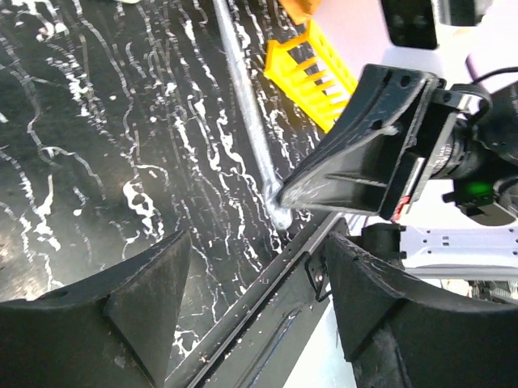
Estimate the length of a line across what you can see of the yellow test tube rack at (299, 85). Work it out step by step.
Physical size ≈ 11.4 cm
Edges: (288, 96), (333, 49)
Apparent size = √((333 − 288)² + (96 − 49)²) = 65 px
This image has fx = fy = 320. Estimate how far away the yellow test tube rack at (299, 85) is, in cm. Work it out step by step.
Distance = focal length × physical size / apparent size = 320 × 11.4 / 65 = 56.1 cm
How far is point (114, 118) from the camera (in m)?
0.32
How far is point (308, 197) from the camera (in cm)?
20.9
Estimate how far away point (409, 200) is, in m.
0.22
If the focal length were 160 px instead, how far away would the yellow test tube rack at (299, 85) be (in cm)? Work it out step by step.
Distance = focal length × physical size / apparent size = 160 × 11.4 / 65 = 28.1 cm
